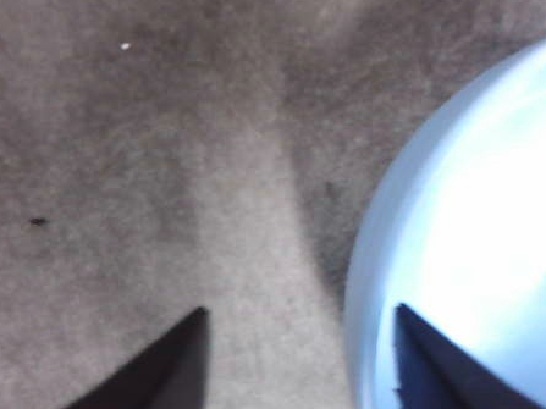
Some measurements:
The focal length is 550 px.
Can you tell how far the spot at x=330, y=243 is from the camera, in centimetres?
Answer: About 15.5 cm.
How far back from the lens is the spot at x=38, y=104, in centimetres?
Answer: I'd say 13.6 cm.
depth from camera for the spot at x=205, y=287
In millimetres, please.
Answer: Maybe 151 mm.
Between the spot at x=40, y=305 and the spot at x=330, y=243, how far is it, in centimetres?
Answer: 7.6 cm
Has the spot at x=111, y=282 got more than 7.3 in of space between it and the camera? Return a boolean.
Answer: False
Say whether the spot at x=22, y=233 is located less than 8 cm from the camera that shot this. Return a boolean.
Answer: False
